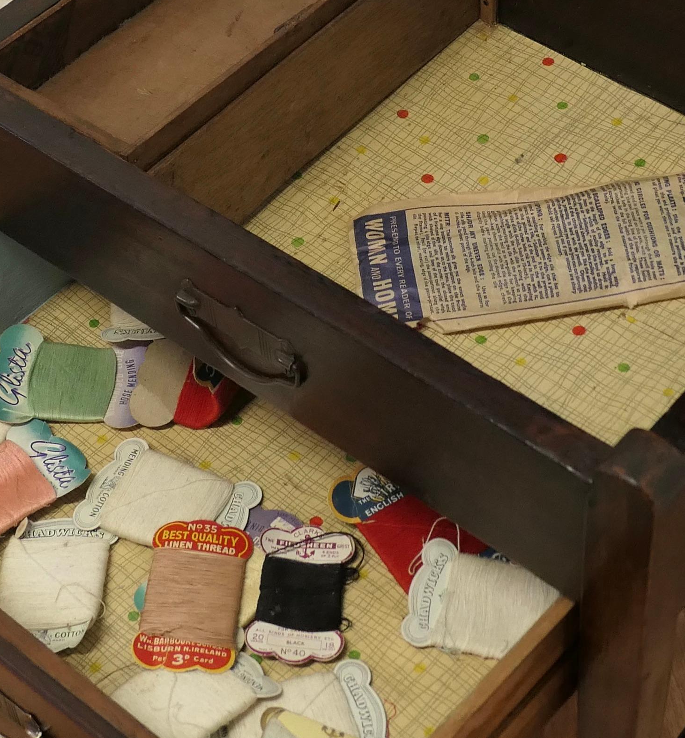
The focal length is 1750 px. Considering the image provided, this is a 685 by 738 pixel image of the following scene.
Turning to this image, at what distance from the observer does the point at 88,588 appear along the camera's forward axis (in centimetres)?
119

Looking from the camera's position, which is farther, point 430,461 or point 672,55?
point 672,55

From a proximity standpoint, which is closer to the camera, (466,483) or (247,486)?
(466,483)

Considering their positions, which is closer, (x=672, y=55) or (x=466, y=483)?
(x=466, y=483)

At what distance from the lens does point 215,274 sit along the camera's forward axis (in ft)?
3.57

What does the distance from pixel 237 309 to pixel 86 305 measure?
27cm

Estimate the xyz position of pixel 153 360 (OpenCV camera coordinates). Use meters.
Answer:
(-0.14, -0.01, 1.30)

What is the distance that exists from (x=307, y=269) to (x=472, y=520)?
0.19m

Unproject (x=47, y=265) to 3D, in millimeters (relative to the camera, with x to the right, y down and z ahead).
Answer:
(-223, -79, 1334)

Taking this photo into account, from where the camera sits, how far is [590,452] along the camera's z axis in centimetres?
95

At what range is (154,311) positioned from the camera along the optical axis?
1198 mm

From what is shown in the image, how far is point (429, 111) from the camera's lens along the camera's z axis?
1330 millimetres

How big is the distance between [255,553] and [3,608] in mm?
169

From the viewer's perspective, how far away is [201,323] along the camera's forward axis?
115cm

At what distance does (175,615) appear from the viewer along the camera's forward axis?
117 cm

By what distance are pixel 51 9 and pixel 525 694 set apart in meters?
0.57

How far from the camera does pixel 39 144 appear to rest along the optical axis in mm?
1137

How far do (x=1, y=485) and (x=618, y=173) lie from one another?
492 mm

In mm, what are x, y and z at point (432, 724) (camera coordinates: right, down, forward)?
(57, 223, 1129)

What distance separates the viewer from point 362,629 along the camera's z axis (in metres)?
1.18

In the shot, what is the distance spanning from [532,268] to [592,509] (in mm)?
291
